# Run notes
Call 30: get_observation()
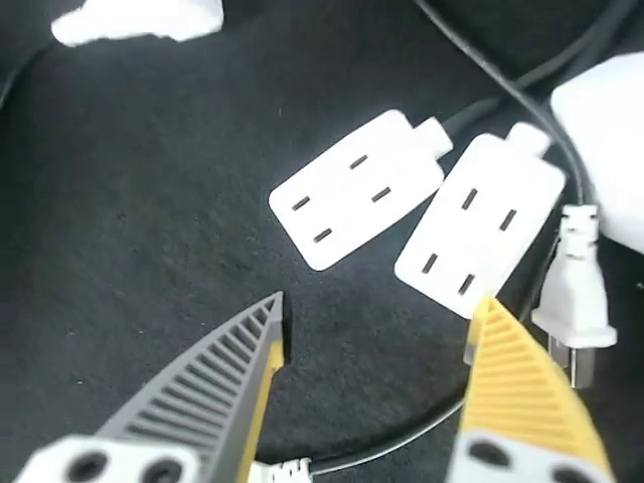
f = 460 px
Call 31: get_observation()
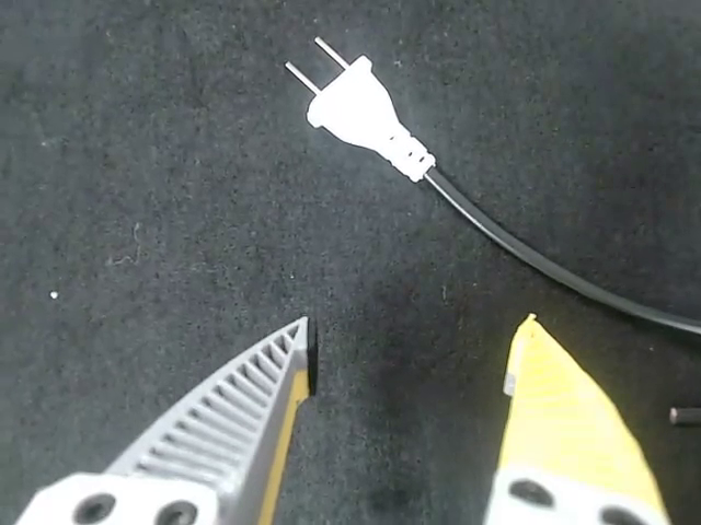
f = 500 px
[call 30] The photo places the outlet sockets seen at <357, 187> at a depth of 13.3 centimeters.
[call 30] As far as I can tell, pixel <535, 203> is 12.2 centimeters from the camera.
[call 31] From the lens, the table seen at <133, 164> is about 16.4 centimeters away.
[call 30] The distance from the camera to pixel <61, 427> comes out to 20.5 centimeters.
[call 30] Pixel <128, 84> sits 16.7 centimeters from the camera.
